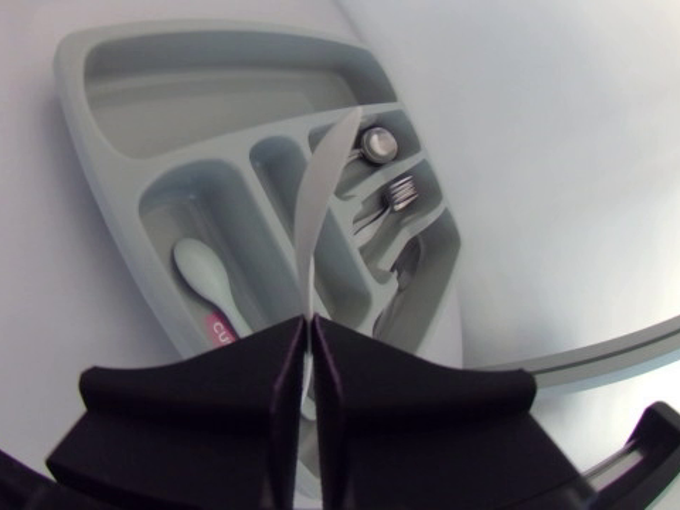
Query: Could you figure out which of the white spoon at (x=201, y=274) and the point at (x=456, y=265) is farther away?
Result: The point at (x=456, y=265)
Query: Could you figure out which of the organizer at (x=128, y=85) and the point at (x=489, y=281) is farther away?
Result: The point at (x=489, y=281)
Query: Could you figure out which of the point at (x=479, y=261) and the point at (x=248, y=207) is farther away?
Result: The point at (x=479, y=261)
Query: Could you figure out which of the point at (x=473, y=238) and the point at (x=305, y=126) is farther away?
Result: The point at (x=473, y=238)
